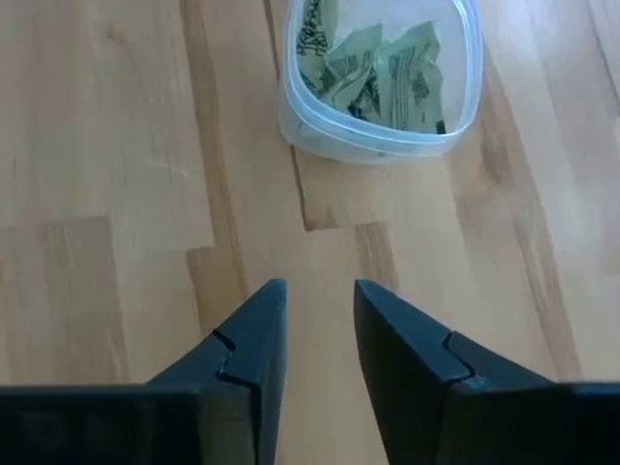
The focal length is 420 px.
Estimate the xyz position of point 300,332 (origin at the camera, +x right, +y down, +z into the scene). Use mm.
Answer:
(-5, 46, 196)

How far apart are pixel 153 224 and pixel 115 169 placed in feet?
0.097

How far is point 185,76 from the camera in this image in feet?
0.659

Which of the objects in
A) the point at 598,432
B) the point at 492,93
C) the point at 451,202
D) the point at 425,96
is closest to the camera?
the point at 598,432

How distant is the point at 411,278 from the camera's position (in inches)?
8.57

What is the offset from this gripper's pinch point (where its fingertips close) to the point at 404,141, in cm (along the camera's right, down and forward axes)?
(3.1, -5.3, 5.5)

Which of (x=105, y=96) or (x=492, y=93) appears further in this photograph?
(x=492, y=93)

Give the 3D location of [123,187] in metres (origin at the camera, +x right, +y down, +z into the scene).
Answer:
(-0.083, -0.020, 0.184)

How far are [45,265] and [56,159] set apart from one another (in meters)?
0.046

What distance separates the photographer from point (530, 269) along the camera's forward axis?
240 millimetres

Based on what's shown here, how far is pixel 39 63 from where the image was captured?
0.182m

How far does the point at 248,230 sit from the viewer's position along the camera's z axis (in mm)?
197

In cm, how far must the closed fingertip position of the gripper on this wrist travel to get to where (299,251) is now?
9.4

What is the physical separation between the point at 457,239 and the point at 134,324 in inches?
6.55

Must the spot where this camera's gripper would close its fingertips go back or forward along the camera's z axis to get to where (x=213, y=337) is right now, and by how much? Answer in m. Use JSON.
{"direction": "back", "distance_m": 0.037}

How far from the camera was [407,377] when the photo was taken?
0.076m

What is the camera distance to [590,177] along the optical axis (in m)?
0.265

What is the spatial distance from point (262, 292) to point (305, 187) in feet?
0.390

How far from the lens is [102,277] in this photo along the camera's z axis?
17.5cm

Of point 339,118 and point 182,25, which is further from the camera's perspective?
point 182,25

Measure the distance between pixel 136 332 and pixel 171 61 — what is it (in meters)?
0.128

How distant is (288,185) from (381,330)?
130 mm

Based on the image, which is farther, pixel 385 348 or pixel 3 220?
pixel 3 220

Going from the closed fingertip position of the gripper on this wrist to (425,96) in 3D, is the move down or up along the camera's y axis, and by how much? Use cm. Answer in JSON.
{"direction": "up", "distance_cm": 7.6}

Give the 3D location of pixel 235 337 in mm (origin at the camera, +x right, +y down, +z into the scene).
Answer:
(-13, 18, 73)

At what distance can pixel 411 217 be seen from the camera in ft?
0.735

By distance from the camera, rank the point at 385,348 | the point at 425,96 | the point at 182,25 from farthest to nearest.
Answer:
1. the point at 182,25
2. the point at 425,96
3. the point at 385,348
